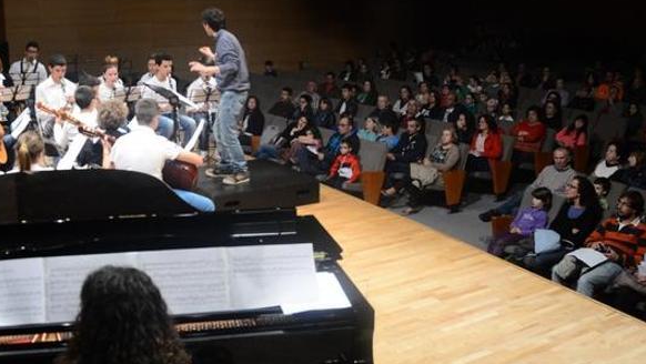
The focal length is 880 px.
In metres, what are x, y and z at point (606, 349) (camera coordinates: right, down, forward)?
(1.45, 0.85, 4.53)

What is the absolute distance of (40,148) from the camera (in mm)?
4851

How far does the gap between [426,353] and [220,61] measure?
270cm

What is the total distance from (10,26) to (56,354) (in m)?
10.9

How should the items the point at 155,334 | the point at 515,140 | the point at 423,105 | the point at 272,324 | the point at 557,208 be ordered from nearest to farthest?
the point at 155,334, the point at 272,324, the point at 557,208, the point at 515,140, the point at 423,105

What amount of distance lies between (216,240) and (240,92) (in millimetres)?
3566

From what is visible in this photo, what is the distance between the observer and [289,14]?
14822 millimetres

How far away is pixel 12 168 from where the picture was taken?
7191 mm

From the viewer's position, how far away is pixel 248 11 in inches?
565

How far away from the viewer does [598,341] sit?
4612 mm

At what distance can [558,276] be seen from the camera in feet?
18.2

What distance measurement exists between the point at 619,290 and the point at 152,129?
115 inches

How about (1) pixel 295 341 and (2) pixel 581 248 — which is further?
(2) pixel 581 248

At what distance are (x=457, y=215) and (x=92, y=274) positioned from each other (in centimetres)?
582

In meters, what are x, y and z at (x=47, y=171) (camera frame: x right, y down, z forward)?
(-1.23, -0.05, 3.89)

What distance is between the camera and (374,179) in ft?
24.6

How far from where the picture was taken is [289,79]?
40.3 feet

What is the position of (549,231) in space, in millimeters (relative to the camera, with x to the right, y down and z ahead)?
(1515, 330, 5901)

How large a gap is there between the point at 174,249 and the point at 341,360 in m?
0.64

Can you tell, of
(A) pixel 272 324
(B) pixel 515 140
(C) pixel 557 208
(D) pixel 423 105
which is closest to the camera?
(A) pixel 272 324

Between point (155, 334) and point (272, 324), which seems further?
point (272, 324)

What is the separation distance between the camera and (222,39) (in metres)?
6.09
